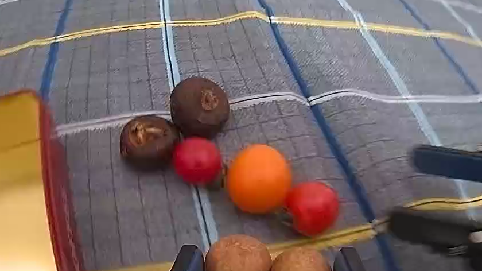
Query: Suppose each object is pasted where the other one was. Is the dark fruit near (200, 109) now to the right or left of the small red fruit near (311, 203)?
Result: right
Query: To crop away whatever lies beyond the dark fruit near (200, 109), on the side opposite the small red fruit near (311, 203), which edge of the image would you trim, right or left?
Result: left
